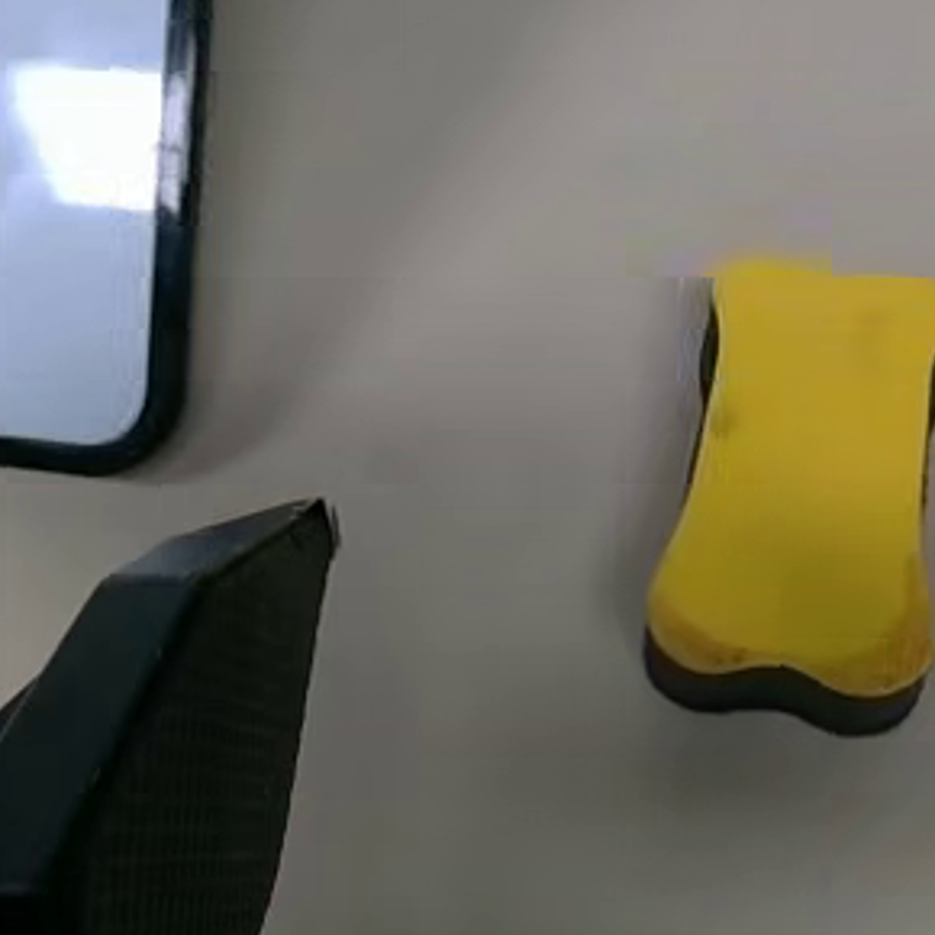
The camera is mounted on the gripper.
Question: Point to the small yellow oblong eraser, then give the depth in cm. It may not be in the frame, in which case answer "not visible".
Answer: [801, 482], 18.2 centimeters

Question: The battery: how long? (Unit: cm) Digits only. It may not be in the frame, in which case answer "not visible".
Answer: not visible

